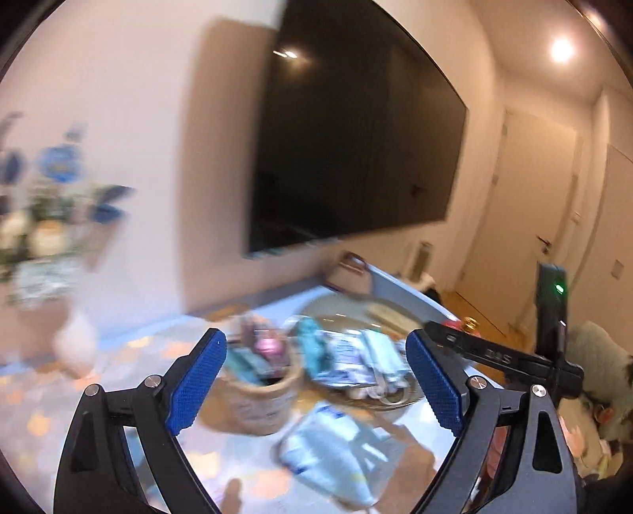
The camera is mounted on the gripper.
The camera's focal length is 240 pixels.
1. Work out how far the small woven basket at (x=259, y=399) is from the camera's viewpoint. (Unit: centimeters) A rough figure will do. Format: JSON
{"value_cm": 21}
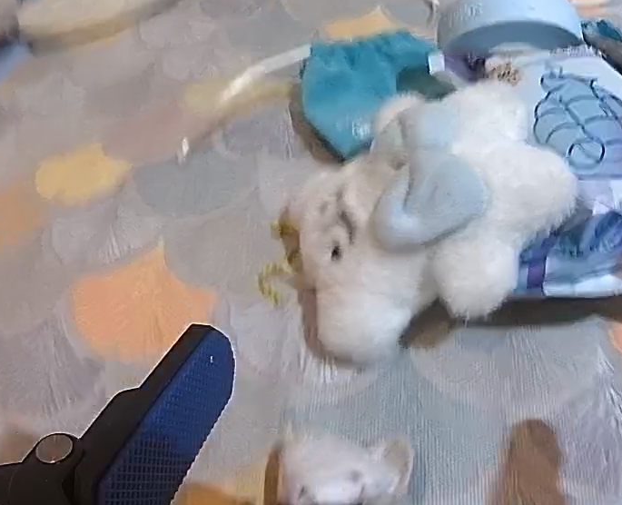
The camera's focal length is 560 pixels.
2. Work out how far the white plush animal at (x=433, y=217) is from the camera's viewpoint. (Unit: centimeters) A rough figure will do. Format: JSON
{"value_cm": 14}
